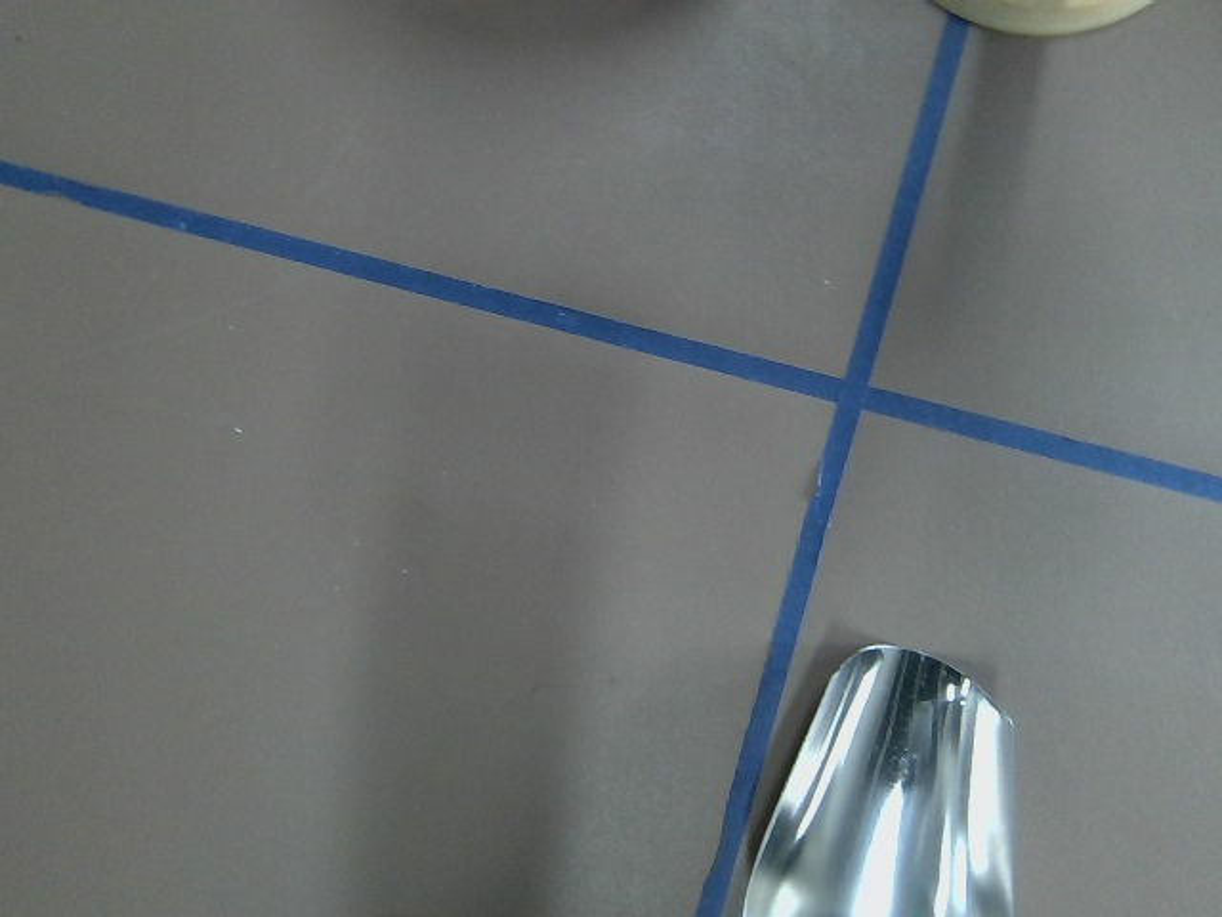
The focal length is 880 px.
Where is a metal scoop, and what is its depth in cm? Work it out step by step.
Pixel: (892, 822)
Edges: (787, 781), (1011, 781)
Size in the image = 1011 − 787 = 224 px
Real size ≈ 8.6 cm
Distance from the camera = focal length × real size / size in the image = 880 × 8.6 / 224 = 33.8 cm
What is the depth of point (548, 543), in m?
0.361
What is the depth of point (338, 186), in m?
0.365
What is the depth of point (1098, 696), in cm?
35.0
